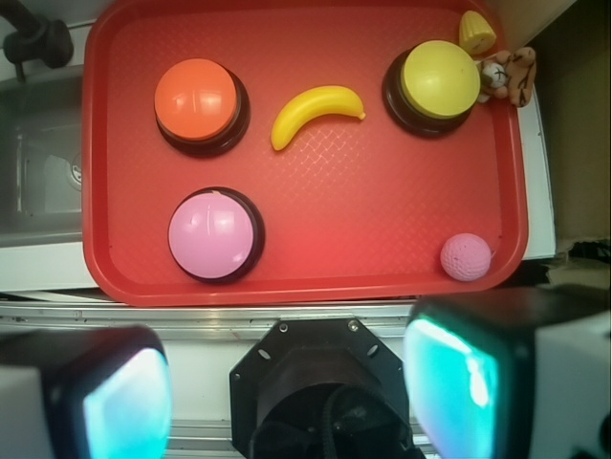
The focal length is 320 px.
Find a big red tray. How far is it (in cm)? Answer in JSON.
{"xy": [315, 238], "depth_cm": 28.9}
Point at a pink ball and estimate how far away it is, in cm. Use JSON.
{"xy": [466, 256], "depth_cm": 25.7}
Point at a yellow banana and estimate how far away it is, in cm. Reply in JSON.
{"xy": [315, 113], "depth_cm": 28.0}
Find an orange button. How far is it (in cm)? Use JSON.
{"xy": [198, 101], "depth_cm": 25.6}
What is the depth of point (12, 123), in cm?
30.5
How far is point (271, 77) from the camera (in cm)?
29.4
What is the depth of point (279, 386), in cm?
21.6
